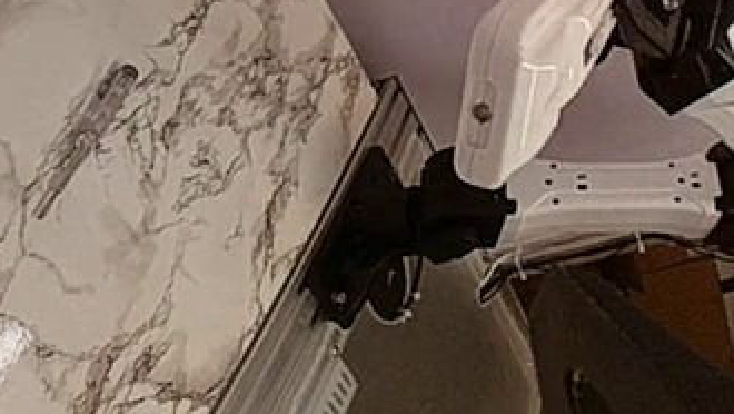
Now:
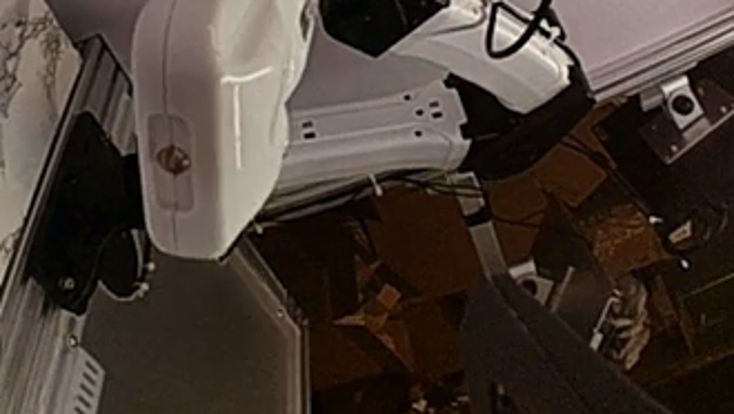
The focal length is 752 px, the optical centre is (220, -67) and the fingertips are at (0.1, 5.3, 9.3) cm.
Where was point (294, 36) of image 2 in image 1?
[576, 57]
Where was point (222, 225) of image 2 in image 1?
[504, 163]
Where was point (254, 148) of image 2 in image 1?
[534, 114]
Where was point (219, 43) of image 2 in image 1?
[524, 42]
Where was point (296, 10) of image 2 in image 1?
[582, 41]
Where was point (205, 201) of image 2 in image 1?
[496, 144]
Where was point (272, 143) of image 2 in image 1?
[545, 114]
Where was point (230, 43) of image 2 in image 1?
[531, 44]
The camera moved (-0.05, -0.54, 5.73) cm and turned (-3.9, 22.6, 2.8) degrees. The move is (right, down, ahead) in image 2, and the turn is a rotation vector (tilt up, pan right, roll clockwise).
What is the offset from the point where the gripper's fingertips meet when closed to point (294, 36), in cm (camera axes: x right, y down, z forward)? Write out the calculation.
In image 1: (576, 57)
Lens distortion: too large to triangulate
Estimated depth ≈ 14.9 cm
Right of the camera = (x - centre x) × depth / focal length = (294 - 220) × 14.9 / 752 = 1.5 cm
Down from the camera = (y - centre y) × depth / focal length = (36 - (-67)) × 14.9 / 752 = 2.0 cm
From the fingertips = (right, down, depth) - fingertips = (1.5, 2.0, 14.9) - (0.1, 5.3, 9.3) = (1.4, -3.3, 5.6) cm
Would the fingertips close on that exact spot? no
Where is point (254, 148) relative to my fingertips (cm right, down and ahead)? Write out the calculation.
In image 1: (534, 114)
Lens distortion: too large to triangulate
Estimated depth ≈ 11.9 cm
Right of the camera = (x - centre x) × depth / focal length = (254 - 220) × 11.9 / 752 = 0.5 cm
Down from the camera = (y - centre y) × depth / focal length = (148 - (-67)) × 11.9 / 752 = 3.4 cm
From the fingertips = (right, down, depth) - fingertips = (0.5, 3.4, 11.9) - (0.1, 5.3, 9.3) = (0.4, -1.9, 2.6) cm
Would the fingertips close on that exact spot? no
